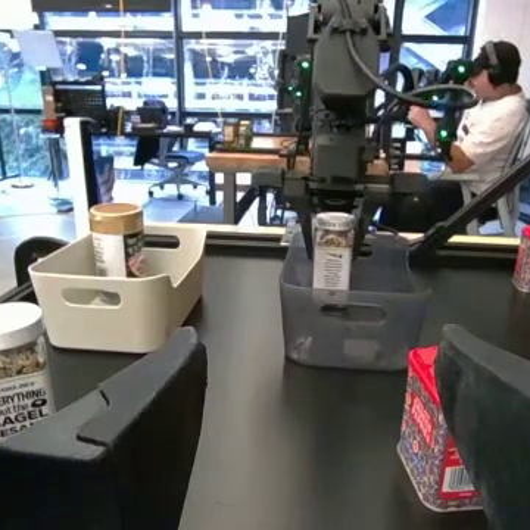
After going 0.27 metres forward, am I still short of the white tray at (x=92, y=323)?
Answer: Yep
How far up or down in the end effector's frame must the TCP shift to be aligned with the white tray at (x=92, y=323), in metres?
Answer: Down: 0.167 metres
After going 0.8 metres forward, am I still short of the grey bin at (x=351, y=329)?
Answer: Nope
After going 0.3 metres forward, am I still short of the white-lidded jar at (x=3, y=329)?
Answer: Nope
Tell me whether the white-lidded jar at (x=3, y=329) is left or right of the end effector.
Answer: Left
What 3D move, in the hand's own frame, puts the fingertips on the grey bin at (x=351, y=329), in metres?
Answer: Right: 0.064 metres / down: 0.163 metres / forward: 0.332 metres
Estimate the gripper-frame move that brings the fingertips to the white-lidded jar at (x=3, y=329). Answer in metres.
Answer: Left: 0.198 metres / down: 0.095 metres / forward: 0.197 metres
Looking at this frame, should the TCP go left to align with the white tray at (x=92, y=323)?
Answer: Yep
